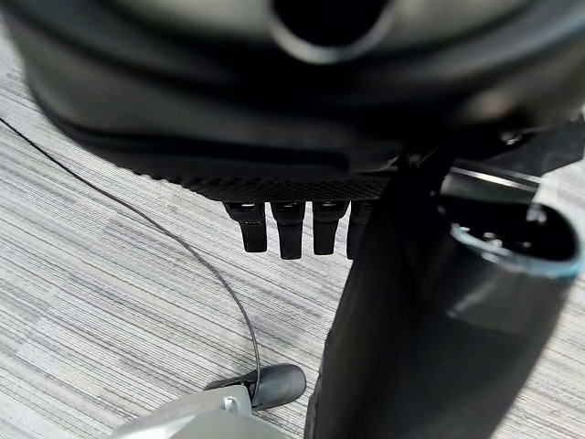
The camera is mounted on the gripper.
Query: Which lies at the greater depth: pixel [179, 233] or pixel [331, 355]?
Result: pixel [179, 233]
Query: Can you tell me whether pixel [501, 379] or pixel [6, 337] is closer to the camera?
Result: pixel [501, 379]
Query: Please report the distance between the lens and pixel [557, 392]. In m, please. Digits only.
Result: 0.579
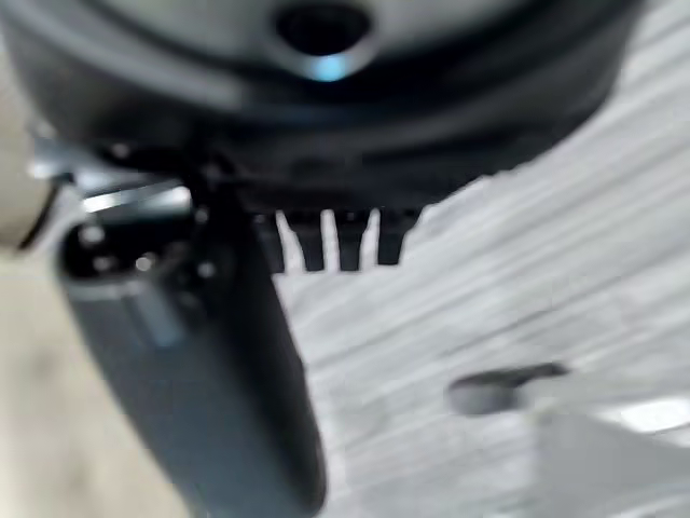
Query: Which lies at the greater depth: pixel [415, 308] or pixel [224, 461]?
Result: pixel [415, 308]
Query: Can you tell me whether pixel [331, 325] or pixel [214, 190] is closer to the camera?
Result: pixel [214, 190]
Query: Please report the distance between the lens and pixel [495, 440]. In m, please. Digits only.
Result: 0.517
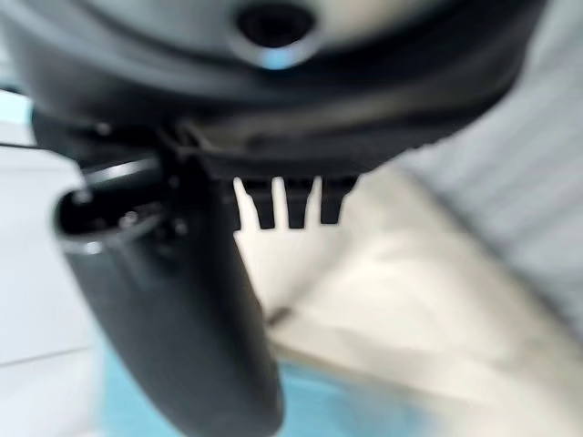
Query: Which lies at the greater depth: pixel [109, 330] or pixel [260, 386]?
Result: pixel [260, 386]
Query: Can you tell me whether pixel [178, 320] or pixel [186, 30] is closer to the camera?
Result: pixel [186, 30]
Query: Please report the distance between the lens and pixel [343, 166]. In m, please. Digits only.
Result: 0.073
